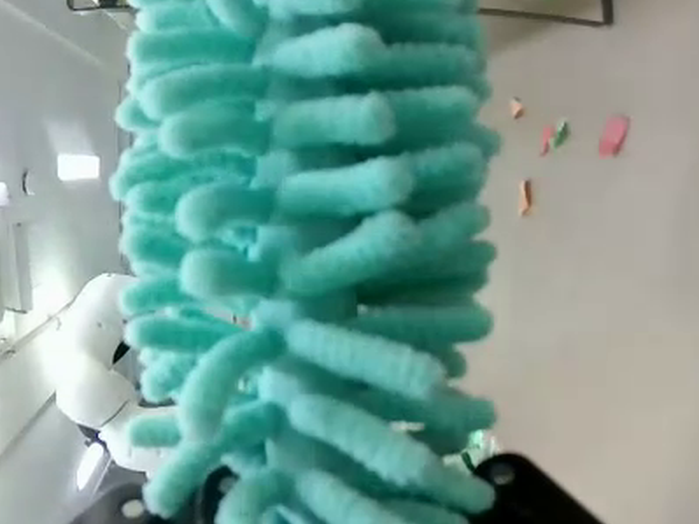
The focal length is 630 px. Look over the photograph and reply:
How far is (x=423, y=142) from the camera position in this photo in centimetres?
10.1

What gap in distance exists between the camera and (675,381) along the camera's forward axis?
33.8 cm

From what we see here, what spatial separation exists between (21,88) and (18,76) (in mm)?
88

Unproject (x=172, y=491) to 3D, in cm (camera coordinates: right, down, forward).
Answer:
(-2.8, 3.8, 9.6)

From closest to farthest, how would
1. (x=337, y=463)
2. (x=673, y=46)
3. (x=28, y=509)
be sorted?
1. (x=337, y=463)
2. (x=673, y=46)
3. (x=28, y=509)

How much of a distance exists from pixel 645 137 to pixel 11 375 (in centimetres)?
346.7

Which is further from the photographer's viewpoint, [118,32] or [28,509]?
[118,32]

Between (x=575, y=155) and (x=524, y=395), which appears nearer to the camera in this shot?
(x=575, y=155)

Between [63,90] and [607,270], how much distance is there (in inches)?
167.69

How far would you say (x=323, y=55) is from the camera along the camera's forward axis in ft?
0.307

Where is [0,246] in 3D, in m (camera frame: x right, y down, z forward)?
(-1.863, -0.071, 3.021)

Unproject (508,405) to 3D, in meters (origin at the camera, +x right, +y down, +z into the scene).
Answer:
(0.159, 0.142, 0.602)

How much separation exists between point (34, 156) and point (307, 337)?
12.846 ft

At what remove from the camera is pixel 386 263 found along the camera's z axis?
96 mm

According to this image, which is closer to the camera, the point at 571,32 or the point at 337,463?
the point at 337,463

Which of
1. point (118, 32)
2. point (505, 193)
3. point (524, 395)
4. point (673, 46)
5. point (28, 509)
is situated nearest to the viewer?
point (673, 46)

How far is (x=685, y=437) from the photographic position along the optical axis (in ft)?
1.057

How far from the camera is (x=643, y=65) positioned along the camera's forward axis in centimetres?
35.9

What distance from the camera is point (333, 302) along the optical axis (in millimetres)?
100

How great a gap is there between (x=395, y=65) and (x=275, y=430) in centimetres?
6.1

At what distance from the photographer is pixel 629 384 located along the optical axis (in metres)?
0.389

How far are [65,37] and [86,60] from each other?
48.9cm

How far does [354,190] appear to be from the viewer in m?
0.094
